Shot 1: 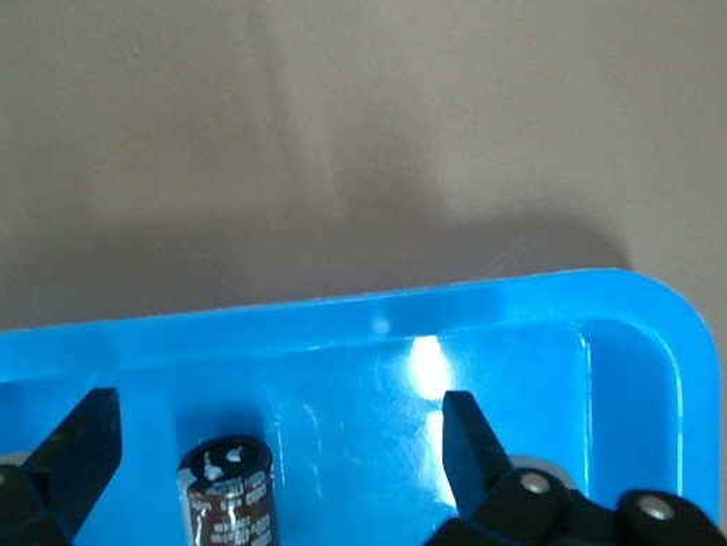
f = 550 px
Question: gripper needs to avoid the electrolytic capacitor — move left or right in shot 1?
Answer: right

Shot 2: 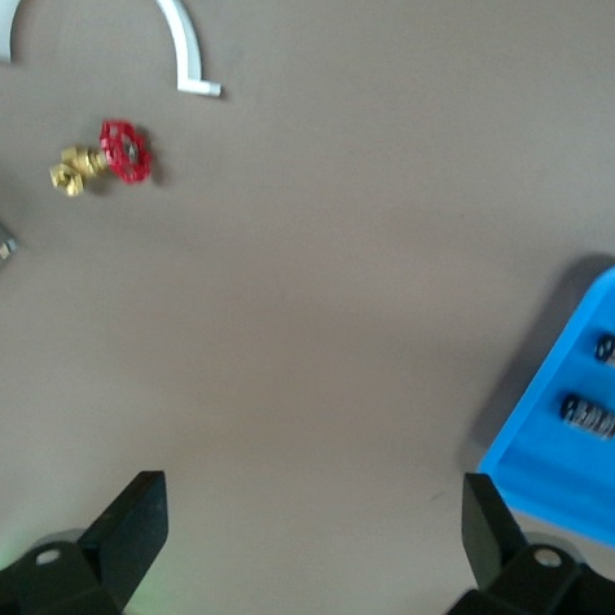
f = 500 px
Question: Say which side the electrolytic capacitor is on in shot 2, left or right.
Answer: right

